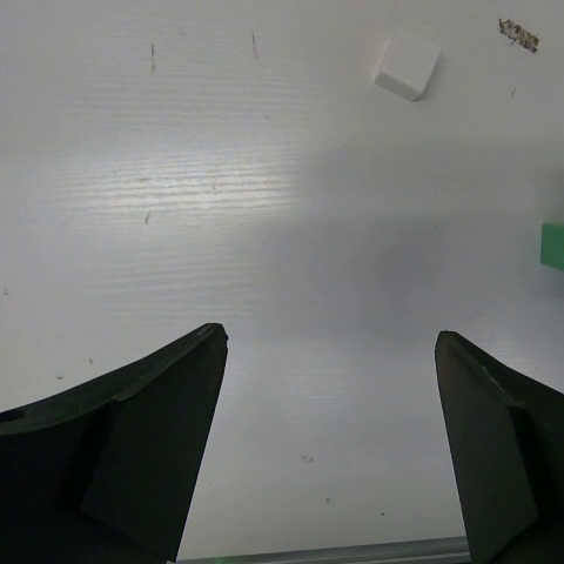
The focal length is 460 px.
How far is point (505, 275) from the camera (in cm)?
33.9
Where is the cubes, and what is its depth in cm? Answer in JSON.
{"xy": [556, 244], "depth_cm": 31.9}
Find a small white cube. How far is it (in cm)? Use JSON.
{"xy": [408, 65], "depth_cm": 27.6}
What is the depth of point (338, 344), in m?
0.34
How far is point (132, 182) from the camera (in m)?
0.30
